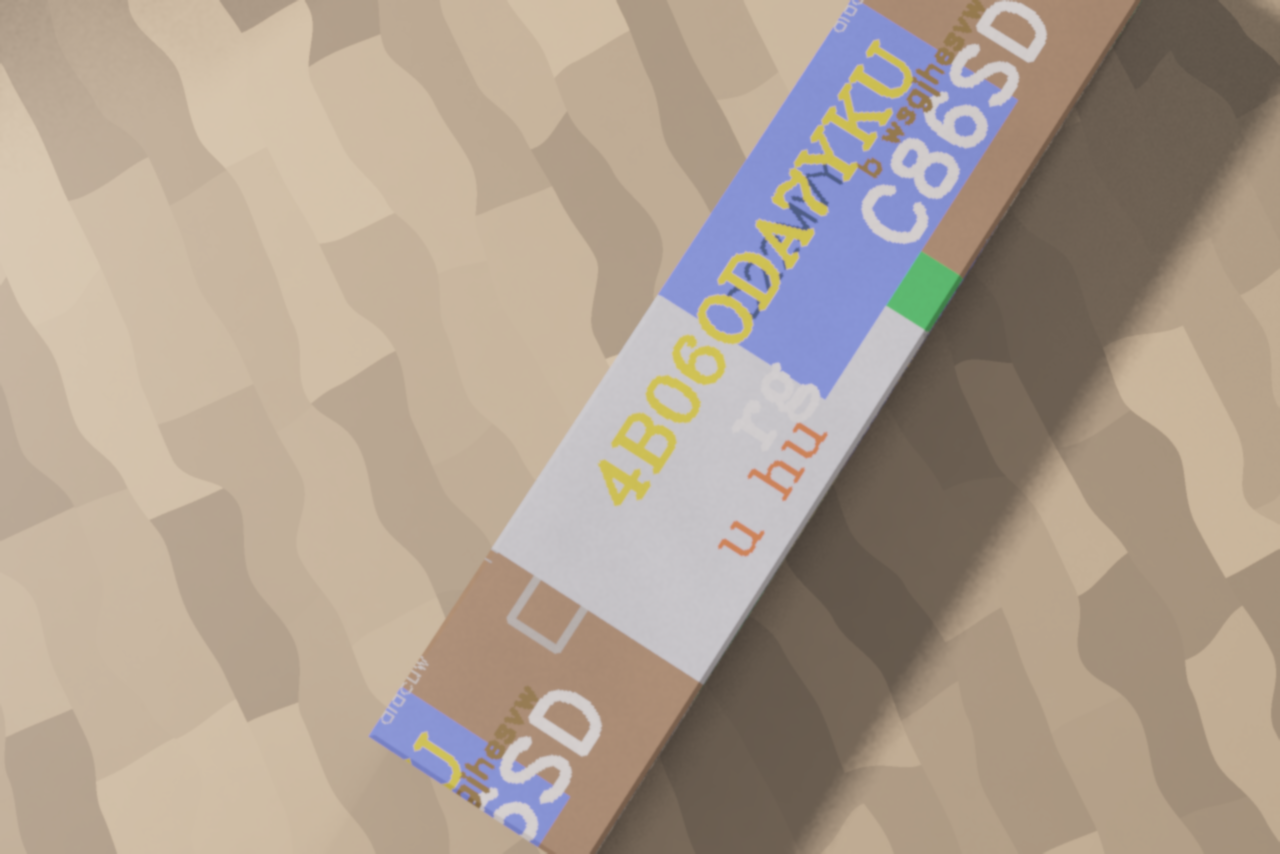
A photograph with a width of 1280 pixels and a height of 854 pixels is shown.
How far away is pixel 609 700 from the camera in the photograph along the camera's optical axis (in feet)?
1.497

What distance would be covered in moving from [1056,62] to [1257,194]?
6.6 cm

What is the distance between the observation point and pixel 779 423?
463 millimetres

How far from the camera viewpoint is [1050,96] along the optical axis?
471 millimetres

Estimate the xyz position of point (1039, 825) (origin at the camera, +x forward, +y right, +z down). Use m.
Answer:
(0.501, 0.070, 0.070)

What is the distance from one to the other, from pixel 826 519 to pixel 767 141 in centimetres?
7.6

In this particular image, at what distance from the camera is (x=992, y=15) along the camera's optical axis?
473 mm

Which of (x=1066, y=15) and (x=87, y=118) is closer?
(x=1066, y=15)

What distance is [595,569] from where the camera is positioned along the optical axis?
45.9cm

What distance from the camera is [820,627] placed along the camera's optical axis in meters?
0.506

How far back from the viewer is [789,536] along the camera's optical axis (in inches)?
18.12

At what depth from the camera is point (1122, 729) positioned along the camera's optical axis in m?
0.504

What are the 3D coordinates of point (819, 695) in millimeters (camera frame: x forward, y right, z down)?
(504, 32, 47)

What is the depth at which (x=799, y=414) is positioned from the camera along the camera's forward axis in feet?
1.520

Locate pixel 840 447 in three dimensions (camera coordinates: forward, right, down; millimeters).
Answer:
(462, 33, 3)

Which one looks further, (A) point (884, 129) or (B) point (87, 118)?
(B) point (87, 118)

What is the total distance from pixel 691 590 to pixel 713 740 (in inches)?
2.09

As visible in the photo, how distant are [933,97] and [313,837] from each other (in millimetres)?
167

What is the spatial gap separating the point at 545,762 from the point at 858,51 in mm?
128

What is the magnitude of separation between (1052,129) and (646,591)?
10.2cm

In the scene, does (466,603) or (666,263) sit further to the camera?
(666,263)
